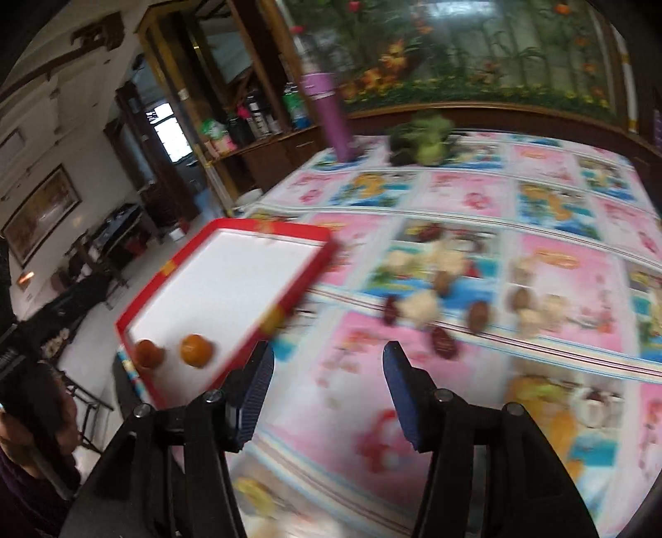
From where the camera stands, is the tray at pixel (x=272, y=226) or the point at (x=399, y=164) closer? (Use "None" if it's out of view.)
The tray at pixel (x=272, y=226).
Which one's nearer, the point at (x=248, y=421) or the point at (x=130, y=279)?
The point at (x=248, y=421).
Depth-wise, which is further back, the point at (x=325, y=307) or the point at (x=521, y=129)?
The point at (x=521, y=129).
